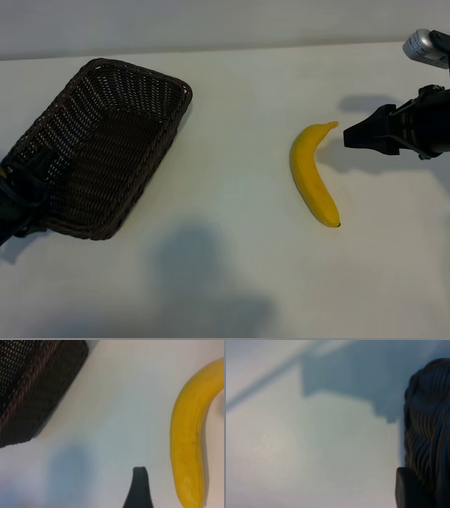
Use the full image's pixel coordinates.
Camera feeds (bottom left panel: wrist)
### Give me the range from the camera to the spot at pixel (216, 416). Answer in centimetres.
23.8 centimetres

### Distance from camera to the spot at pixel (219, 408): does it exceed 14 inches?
No

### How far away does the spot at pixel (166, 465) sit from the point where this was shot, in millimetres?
251 millimetres

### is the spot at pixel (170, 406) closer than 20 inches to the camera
Yes

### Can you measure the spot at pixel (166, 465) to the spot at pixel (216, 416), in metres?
0.092 metres

